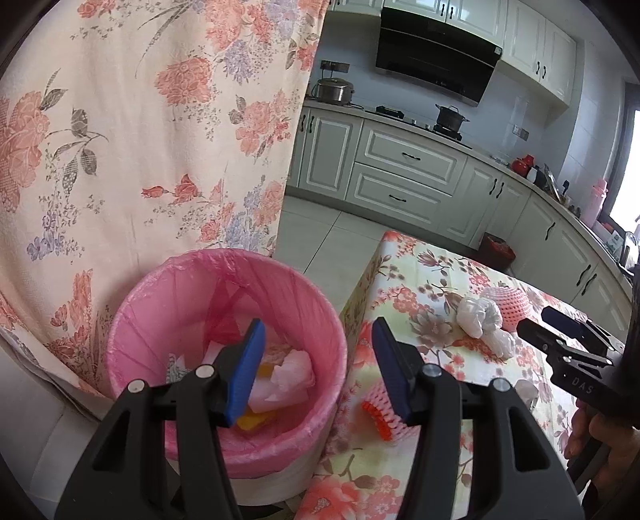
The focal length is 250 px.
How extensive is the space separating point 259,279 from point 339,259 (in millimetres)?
1163

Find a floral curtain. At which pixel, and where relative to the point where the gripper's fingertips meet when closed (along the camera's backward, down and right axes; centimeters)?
[140,140], offset (-7.2, -17.7, -20.6)

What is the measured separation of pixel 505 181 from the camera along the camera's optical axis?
1291mm

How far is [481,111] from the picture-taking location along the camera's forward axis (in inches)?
57.19

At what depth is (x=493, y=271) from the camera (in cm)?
50.6

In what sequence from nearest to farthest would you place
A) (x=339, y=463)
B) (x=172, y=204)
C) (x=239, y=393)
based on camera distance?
(x=239, y=393) < (x=339, y=463) < (x=172, y=204)

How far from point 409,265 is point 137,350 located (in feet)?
1.516

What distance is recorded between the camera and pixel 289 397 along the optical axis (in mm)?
276

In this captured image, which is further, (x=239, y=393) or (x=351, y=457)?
(x=351, y=457)

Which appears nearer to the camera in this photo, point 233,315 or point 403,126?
point 233,315

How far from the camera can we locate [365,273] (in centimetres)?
61.5

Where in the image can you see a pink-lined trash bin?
(224,340)

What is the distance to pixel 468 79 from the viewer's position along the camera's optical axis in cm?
123.8

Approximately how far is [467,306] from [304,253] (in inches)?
46.08

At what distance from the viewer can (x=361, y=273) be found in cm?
139.3

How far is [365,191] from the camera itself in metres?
1.729

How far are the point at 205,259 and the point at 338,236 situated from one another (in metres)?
1.402

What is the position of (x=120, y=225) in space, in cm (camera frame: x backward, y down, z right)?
(-22.3, -4.6, -23.8)

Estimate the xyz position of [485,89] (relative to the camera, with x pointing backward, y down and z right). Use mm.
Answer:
(-1218, -1358, 1298)
